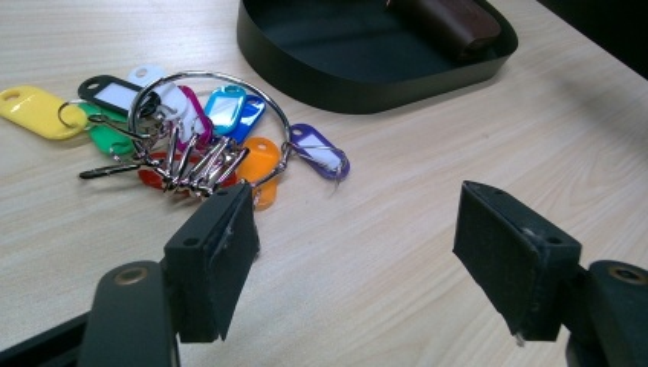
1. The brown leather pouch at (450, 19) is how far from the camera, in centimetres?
31.4
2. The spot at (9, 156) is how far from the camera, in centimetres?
15.1
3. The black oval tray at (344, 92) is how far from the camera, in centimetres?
21.9
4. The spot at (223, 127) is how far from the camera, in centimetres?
18.8
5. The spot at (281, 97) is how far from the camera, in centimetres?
22.7
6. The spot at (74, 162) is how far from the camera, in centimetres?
15.8
